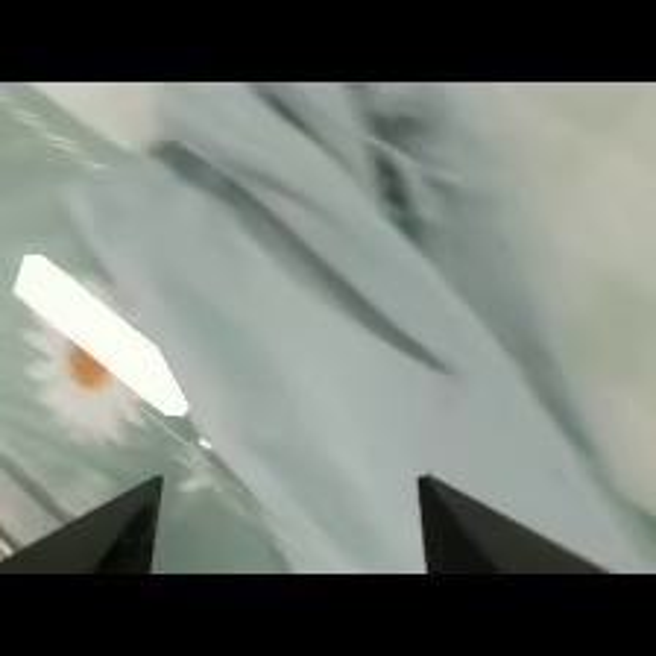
- Give the depth of the spot at column 531, row 355 relative to the camera. Reply in plain English.
- From the look of it, the spot at column 531, row 355 is 30.1 cm from the camera.
- Depth of the spot at column 130, row 481 from the viewer? Reply in plain English.
- Along the camera's viewing axis, the spot at column 130, row 481 is 46.8 cm out.
- Tell me the distance between the camera and the spot at column 162, row 221. Reply in plain English.
- The z-distance from the camera to the spot at column 162, row 221 is 39.1 cm.
- Give me the range from the camera to the spot at column 470, row 519. Reply in plain English.
- The camera is separated from the spot at column 470, row 519 by 16.1 cm.
- Would the spot at column 642, row 493 be more than 10 cm from the camera in this shot? Return a boolean.
- true
